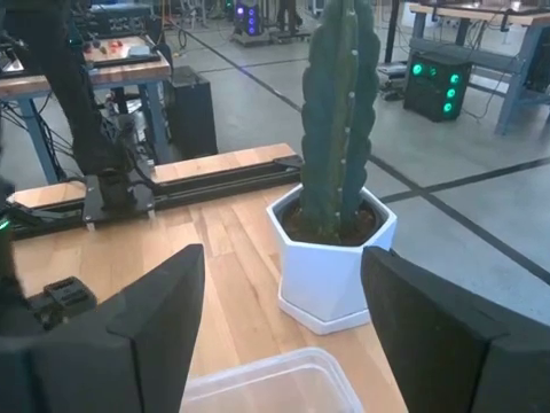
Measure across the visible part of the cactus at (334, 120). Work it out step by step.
Physical span ≈ 6.4 cm
Edge pixels: (303, 119), (372, 123)
Span in pixels = √((372 − 303)² + (123 − 119)²) = 69 px
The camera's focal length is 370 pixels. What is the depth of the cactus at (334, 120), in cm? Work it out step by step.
Distance from the camera = focal length × physical span ÷ span in pixels = 370 × 6.4 ÷ 69 = 34.3 cm
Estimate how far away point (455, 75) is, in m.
3.04
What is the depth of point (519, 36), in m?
2.99
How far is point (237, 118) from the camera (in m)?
3.46
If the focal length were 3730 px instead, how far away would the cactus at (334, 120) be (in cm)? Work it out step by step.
Distance from the camera = focal length × physical span ÷ span in pixels = 3730 × 6.4 ÷ 69 = 346.0 cm
